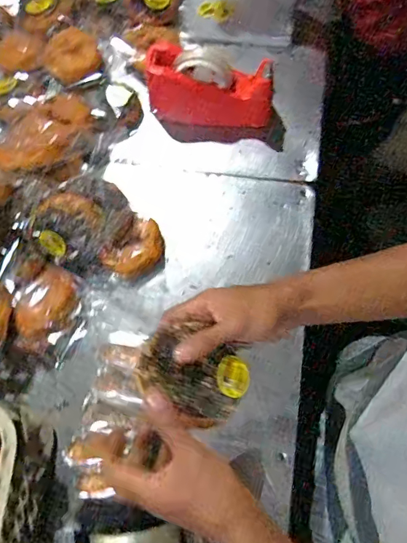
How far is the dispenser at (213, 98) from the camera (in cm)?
72.5
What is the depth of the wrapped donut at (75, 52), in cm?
75.3
